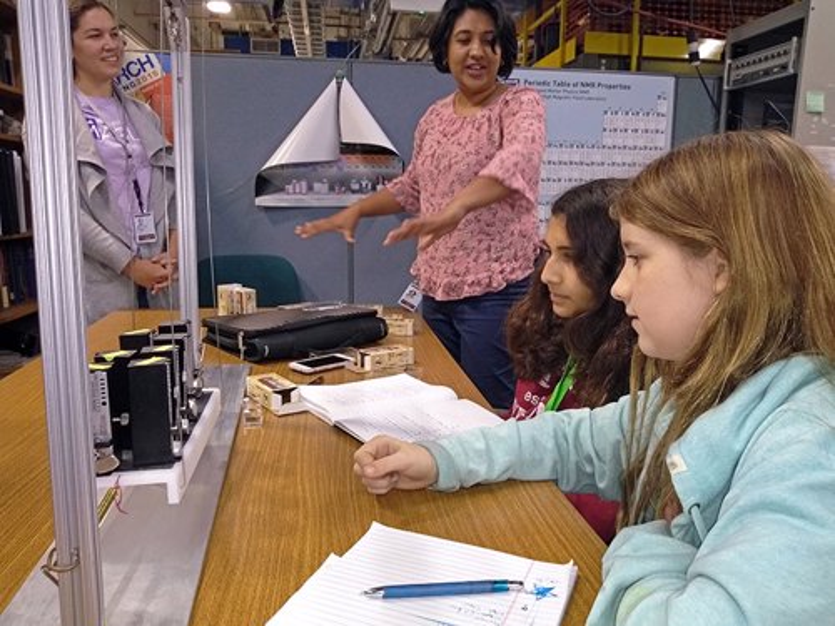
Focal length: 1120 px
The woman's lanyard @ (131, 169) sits 9.7 feet from the camera.
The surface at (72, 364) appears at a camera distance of 6.8 feet.
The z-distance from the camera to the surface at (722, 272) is 7.6 feet.
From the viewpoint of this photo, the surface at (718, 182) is 7.7 feet away.
